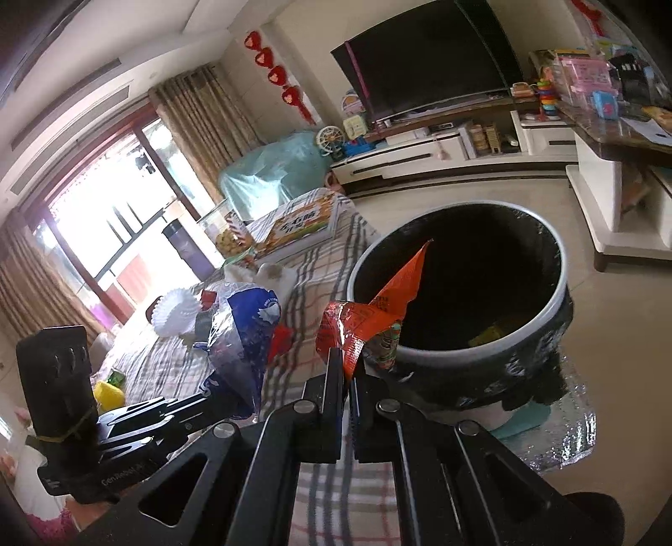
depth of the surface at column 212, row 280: 24.9 inches.
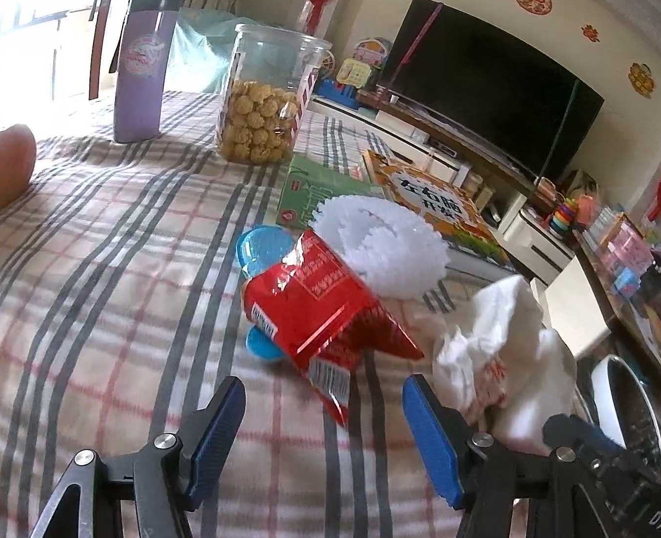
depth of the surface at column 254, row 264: 7.2 inches.
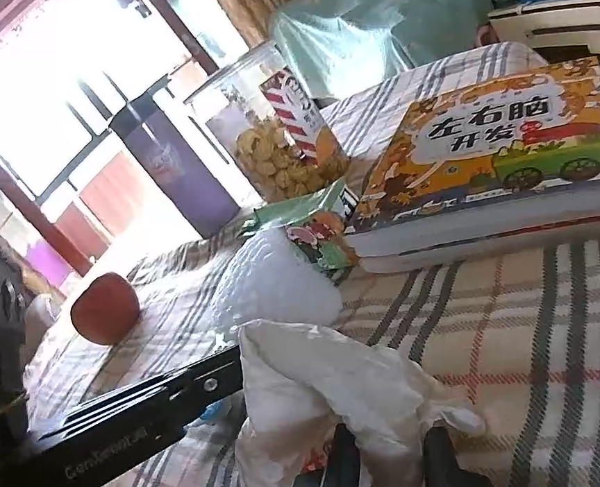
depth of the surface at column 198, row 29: 89.8 inches.
